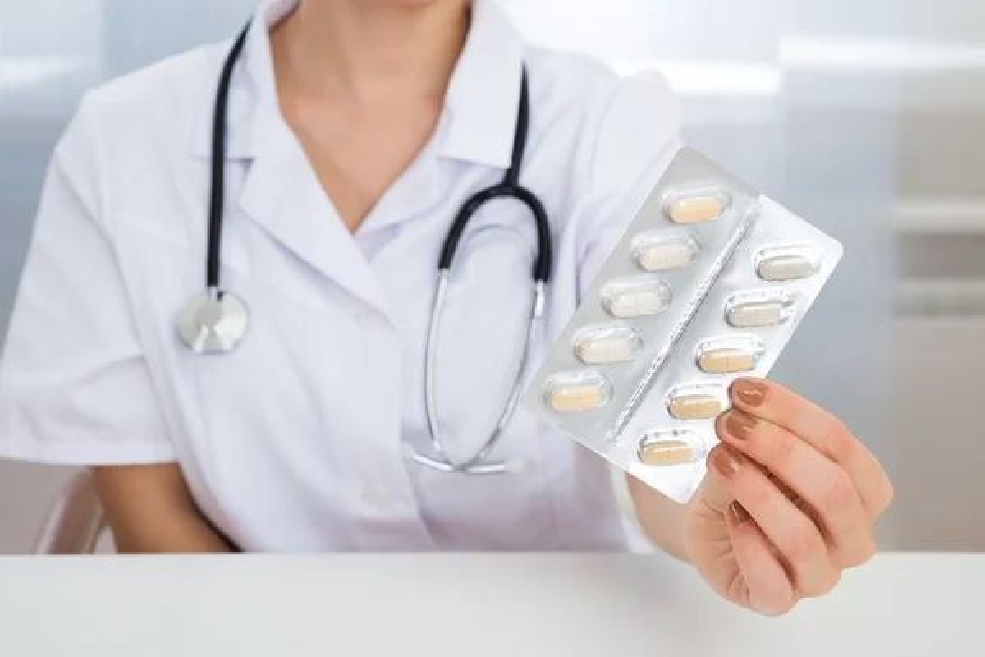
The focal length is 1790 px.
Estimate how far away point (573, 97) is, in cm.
92.4
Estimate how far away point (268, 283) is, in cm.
89.8
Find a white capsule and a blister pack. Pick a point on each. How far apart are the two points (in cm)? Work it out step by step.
White capsule: at (759, 309), depth: about 65.3 cm
Blister pack: at (682, 322), depth: about 65.9 cm
Gap in the image plane: about 2.8 cm
Depth gap = 65.9 - 65.3 = 0.6 cm
Total distance = sqrt(gap in the image plane^2 + depth gap^2) = sqrt(2.8^2 + 0.6^2) = 2.9 cm
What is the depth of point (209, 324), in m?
0.878
